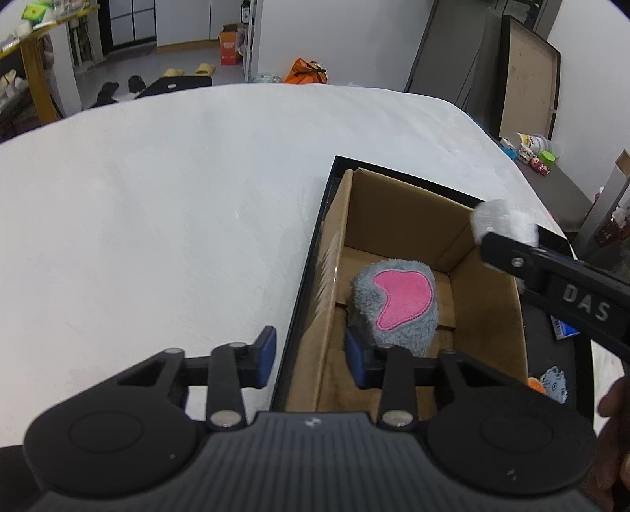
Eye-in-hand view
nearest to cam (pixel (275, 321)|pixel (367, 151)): Pixel (275, 321).
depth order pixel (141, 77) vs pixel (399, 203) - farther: Pixel (141, 77).
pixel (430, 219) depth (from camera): 24.7 cm.
